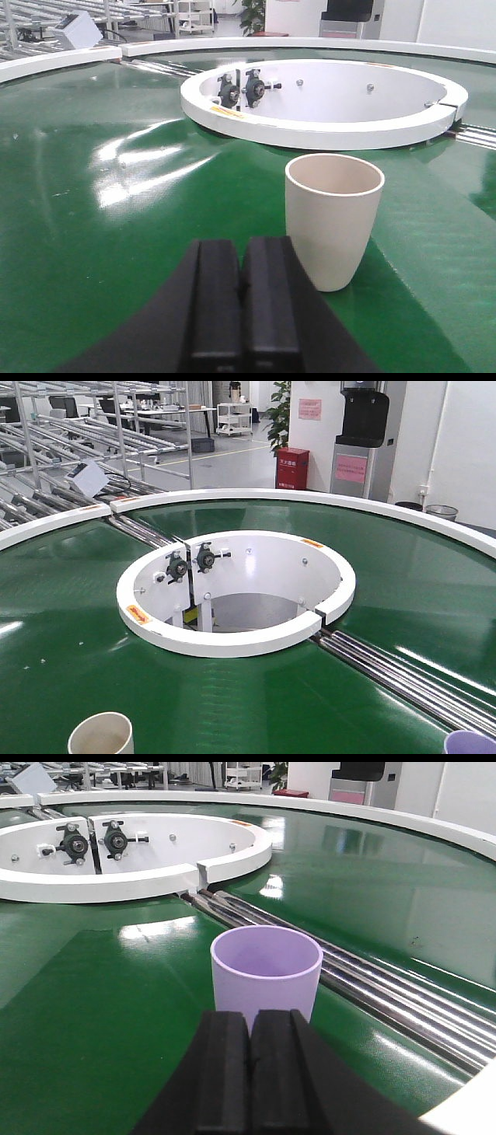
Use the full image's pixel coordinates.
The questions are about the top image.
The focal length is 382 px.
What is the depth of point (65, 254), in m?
0.37
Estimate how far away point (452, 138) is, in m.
0.66
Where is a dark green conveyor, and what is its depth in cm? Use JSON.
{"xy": [102, 194], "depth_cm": 47.4}
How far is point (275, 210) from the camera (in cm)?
44.4
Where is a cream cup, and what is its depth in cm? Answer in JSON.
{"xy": [333, 217], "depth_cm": 28.4}
